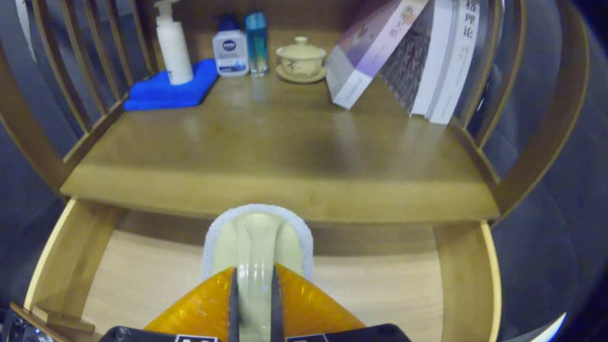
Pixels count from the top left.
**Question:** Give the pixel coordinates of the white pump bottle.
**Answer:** (172, 41)

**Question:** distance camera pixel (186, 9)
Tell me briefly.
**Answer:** The z-distance from the camera to pixel (186, 9) is 32.9 centimeters.

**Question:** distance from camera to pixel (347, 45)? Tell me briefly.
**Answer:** By my estimate, pixel (347, 45) is 35.6 centimeters from the camera.

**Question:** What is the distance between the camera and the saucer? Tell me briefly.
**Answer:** The saucer is at a depth of 39.3 centimeters.

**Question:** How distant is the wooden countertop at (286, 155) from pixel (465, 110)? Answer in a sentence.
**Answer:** The estimated distance from the wooden countertop at (286, 155) to pixel (465, 110) is 27.3 centimeters.

